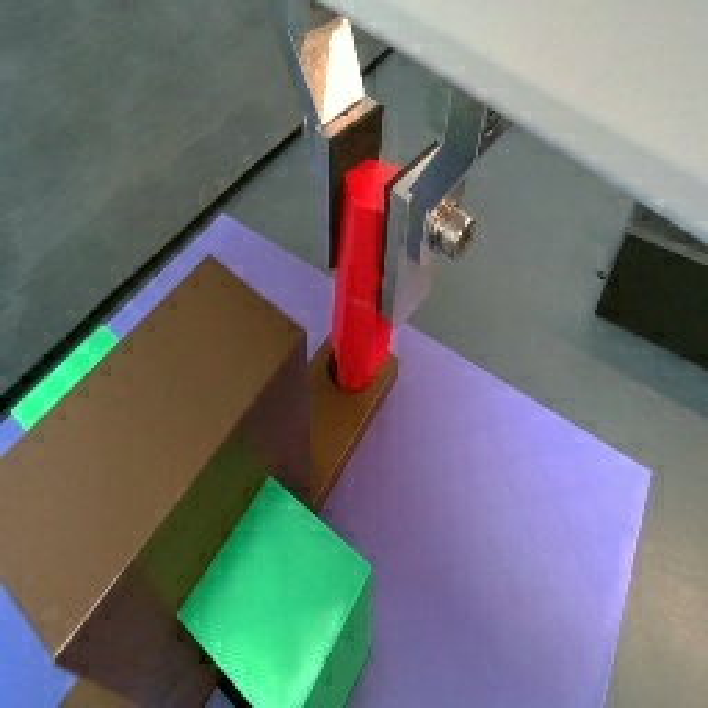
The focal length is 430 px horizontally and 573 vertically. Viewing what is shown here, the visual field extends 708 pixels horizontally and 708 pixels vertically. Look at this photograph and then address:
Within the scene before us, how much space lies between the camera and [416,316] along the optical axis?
0.281 meters

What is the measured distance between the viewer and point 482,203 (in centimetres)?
33.9

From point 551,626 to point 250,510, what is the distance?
0.332 ft

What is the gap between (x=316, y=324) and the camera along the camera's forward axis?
20.6 centimetres

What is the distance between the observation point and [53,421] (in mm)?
89

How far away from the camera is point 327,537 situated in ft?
0.328

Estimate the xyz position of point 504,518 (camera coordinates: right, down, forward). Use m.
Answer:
(0.057, 0.044, 0.155)

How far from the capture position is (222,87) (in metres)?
0.353

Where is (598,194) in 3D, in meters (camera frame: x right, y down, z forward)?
(0.201, -0.097, 0.340)

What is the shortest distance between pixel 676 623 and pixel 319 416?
168 millimetres

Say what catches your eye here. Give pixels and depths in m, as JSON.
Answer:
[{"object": "board", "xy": [167, 474], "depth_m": 0.083}]

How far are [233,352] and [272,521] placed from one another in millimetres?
32

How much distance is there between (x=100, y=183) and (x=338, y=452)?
24.1cm

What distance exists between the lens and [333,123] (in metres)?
0.119

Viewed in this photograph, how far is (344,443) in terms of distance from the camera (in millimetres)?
163

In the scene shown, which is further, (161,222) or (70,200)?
(161,222)

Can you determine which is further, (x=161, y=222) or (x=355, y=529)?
(x=161, y=222)

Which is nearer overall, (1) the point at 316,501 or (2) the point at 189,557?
(2) the point at 189,557
